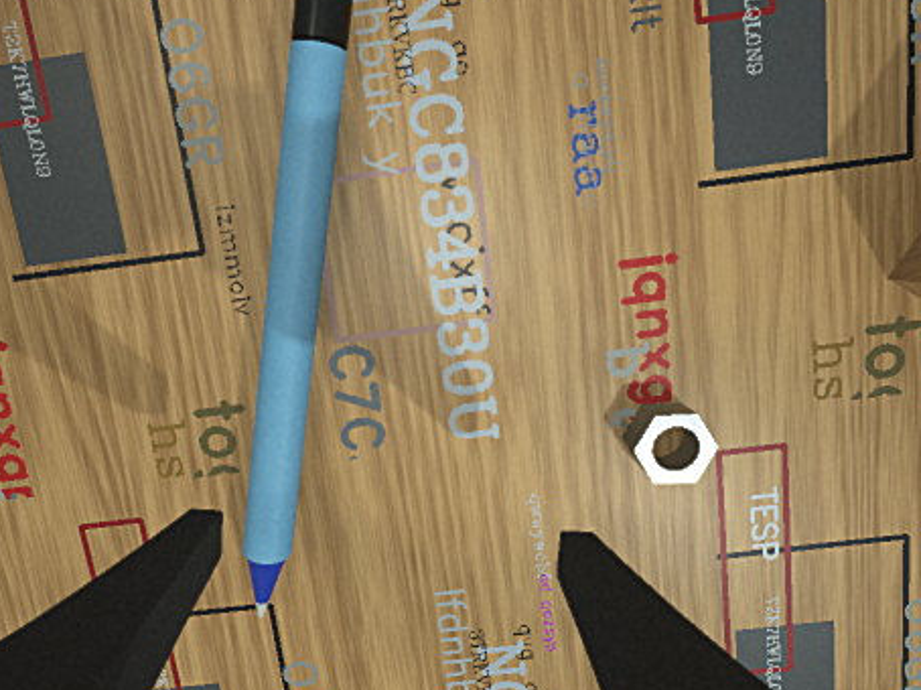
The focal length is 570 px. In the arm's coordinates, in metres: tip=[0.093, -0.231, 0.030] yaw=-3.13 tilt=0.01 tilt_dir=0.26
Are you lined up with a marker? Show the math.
Marker: at (297, 264)
Where the gripper would land: (395, 472)
Error right in the picture ≈ -0.023 m
Error up in the picture ≈ 0.050 m
Picture right, in the arm's axes = (cos(yaw), sin(yaw)) = (cos(-3.13), sin(-3.13)) = (-1.000, -0.012)
Picture up, in the arm's axes = (-sin(yaw), cos(yaw)) = (0.012, -1.000)
Move = error right × picture right + error up × picture up = -0.023 × (-1.000, -0.012) + 0.050 × (0.012, -1.000) = (0.024, -0.050) m
Goal = tip + move = (0.093, -0.231) + (0.024, -0.050) = (0.117, -0.281) m
Length of the move = √(0.024² + (-0.050)²) = 0.055 m
Lined up (within 0.02 m)? 0.055 ≥ 0.02, so no
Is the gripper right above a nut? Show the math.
Nut: at (682, 455)
Where the gripper would land: (395, 472)
Error right in the picture ≈ 0.067 m
Error up in the picture ≈ 0.010 m
Picture right, in the arm's axes = (cos(yaw), sin(yaw)) = (cos(-3.13), sin(-3.13)) = (-1.000, -0.012)
Picture up, in the arm's axes = (-sin(yaw), cos(yaw)) = (0.012, -1.000)
Move = error right × picture right + error up × picture up = 0.067 × (-1.000, -0.012) + 0.010 × (0.012, -1.000) = (-0.067, -0.011) m
Goal = tip + move = (0.093, -0.231) + (-0.067, -0.011) = (0.026, -0.242) m
Length of the move = √((-0.067)² + (-0.011)²) = 0.068 m
Lined up (within 0.02 m)? 0.068 ≥ 0.02, so no
